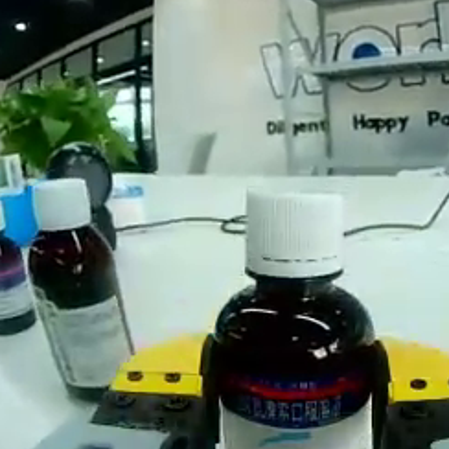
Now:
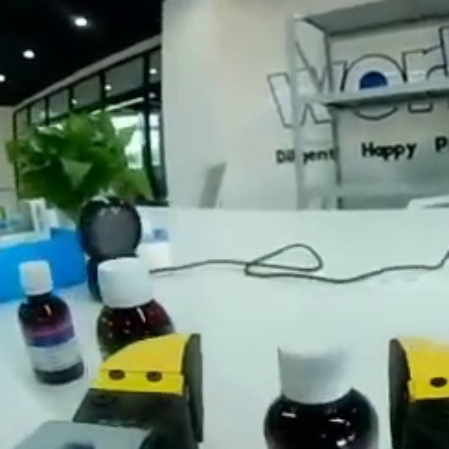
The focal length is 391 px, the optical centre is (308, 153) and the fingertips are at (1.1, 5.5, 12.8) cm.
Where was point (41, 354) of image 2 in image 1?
out of view
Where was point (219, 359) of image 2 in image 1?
[194, 316]
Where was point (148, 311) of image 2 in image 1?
[84, 238]
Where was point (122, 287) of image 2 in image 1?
[59, 212]
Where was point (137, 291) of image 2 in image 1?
[76, 217]
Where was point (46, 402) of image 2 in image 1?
[0, 354]
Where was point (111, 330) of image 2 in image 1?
[41, 257]
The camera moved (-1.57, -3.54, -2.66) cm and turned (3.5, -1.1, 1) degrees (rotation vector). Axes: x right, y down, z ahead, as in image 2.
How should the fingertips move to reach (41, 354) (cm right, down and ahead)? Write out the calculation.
Same point in image 1: out of view, so can't triangulate
Depth ≈ 22.5 cm
Right of the camera ≈ -21.1 cm
Down from the camera ≈ 15.9 cm
From the fingertips = (right, down, depth) - fingertips = (-21.1, 15.9, 22.5) - (1.1, 5.5, 12.8) = (-22.2, 10.4, 9.7) cm
Would closing now pinch that exact spot? no
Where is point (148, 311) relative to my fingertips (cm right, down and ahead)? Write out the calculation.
Same point in image 1: (84, 238)
Lens distortion: too large to triangulate
Depth ≈ 18.9 cm
Right of the camera ≈ -8.8 cm
Down from the camera ≈ 8.7 cm
From the fingertips = (right, down, depth) - fingertips = (-8.8, 8.7, 18.9) - (1.1, 5.5, 12.8) = (-9.9, 3.2, 6.1) cm
Would closing now pinch that exact spot? no
